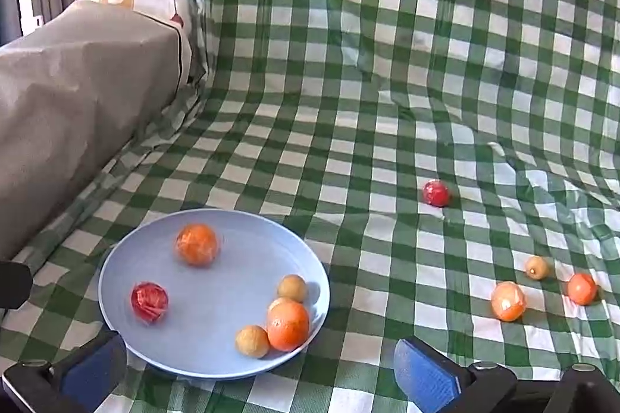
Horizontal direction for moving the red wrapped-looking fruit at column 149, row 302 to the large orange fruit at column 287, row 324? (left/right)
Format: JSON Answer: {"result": "right"}
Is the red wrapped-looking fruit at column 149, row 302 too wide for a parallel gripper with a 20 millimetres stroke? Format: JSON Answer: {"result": true}
